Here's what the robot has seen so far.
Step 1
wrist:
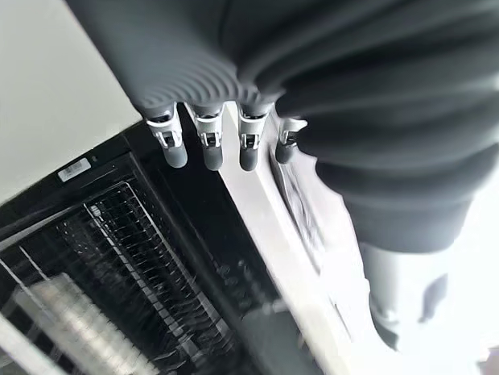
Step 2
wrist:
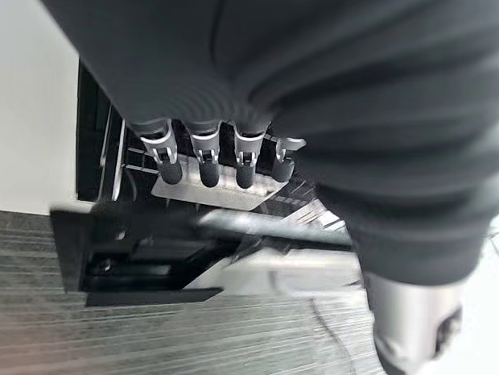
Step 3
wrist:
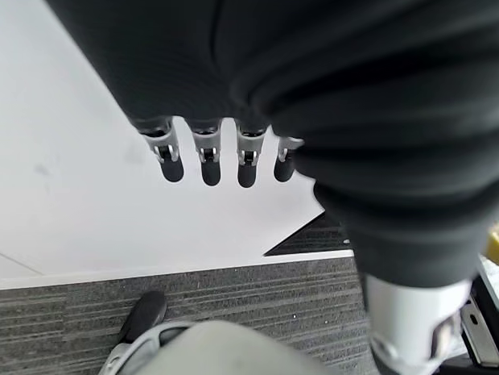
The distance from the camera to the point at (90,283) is 52.4cm.
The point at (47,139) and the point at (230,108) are 15.0cm apart.
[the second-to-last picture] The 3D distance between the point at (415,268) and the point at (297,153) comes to 4.4cm.
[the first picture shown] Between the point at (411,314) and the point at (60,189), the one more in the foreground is the point at (411,314).
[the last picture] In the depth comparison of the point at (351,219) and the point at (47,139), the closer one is the point at (351,219).
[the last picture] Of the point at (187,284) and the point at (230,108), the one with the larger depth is the point at (187,284).
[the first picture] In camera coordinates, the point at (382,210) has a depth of 8.7cm.
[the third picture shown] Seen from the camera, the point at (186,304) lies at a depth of 57.3cm.
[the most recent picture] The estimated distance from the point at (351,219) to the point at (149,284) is 59.9cm.
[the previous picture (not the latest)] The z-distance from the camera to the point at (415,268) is 6.6cm.
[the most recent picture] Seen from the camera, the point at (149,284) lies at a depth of 56.6cm.
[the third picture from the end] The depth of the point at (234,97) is 9.6cm.
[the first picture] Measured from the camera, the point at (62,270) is 45.7cm away.
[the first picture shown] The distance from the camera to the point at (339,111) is 6.4cm.
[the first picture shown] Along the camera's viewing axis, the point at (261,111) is 12.7cm out.
